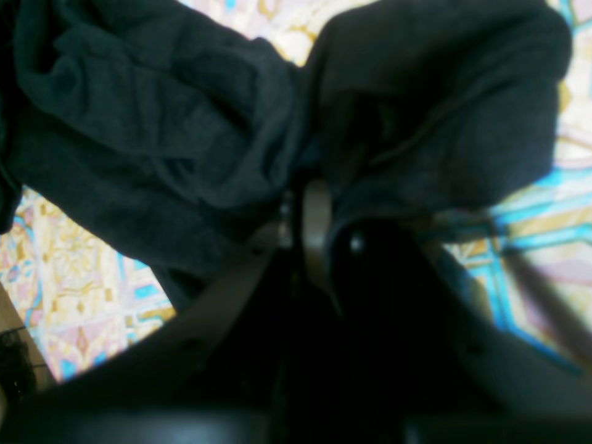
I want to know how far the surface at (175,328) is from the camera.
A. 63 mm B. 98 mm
A.
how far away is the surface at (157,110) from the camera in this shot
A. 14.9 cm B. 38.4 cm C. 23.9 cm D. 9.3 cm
A.
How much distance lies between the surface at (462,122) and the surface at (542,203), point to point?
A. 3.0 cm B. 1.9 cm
A.
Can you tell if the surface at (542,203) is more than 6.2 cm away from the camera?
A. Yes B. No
A.
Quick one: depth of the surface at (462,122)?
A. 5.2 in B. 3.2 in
B.
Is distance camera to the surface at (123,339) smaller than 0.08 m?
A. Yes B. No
B.
